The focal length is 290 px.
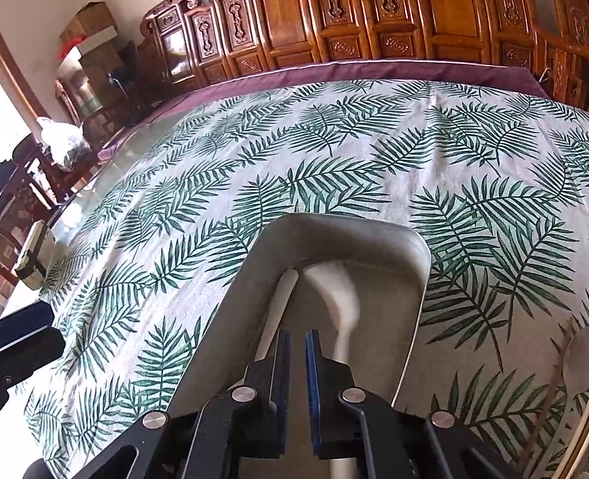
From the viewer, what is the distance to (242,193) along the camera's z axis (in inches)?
13.63

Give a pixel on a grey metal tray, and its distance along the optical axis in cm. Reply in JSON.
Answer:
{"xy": [415, 290], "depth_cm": 19.6}

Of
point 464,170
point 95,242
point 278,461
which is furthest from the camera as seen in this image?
point 95,242

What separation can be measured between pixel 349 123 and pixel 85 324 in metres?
0.458

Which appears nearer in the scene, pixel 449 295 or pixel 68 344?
pixel 449 295

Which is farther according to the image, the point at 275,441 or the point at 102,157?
the point at 102,157

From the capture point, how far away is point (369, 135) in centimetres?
35.9

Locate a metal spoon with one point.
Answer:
[582,359]

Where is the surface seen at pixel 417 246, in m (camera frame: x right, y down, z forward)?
(0.078, 0.004, 0.172)

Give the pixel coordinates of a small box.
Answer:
(34, 252)

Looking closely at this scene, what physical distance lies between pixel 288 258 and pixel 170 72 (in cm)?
176.0

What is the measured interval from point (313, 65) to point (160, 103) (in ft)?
3.431

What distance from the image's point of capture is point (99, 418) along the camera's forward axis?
0.197 m

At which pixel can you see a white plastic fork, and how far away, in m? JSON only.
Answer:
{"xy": [341, 308], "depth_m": 0.207}

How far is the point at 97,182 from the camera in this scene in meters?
0.630

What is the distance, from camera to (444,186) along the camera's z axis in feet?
0.869

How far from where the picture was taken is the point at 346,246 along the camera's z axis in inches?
8.42

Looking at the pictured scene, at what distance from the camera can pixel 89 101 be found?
133.7 centimetres

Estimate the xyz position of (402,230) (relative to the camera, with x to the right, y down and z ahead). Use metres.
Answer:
(0.070, -0.007, 0.177)

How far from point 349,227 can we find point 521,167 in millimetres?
248

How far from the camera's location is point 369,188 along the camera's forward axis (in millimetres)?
291
